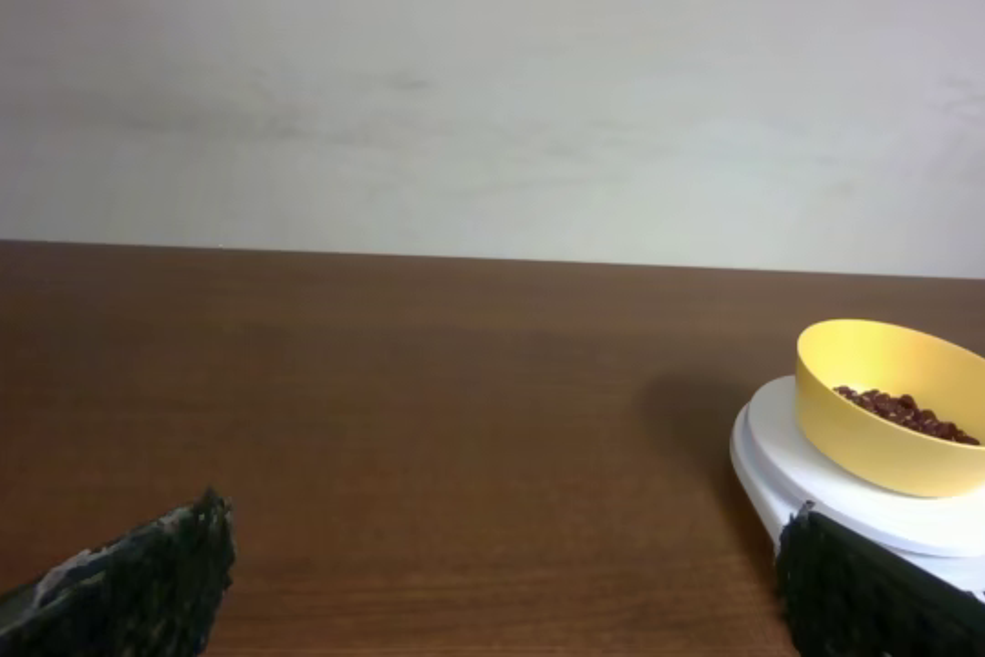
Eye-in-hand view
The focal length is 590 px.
How far apart are the jaw tips and the bowl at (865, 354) in centimetres? Leave out the unit. 35.1
How far must the end effector travel sideways and vertically to aim directly at the scale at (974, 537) in centimetres? Leave out the unit. Positive means right and down. [22.6, 14.6]
If the hand keeps moving straight where it points, how far until the fingertips are level with the scale in centimetres? Leave out the unit. 14.3
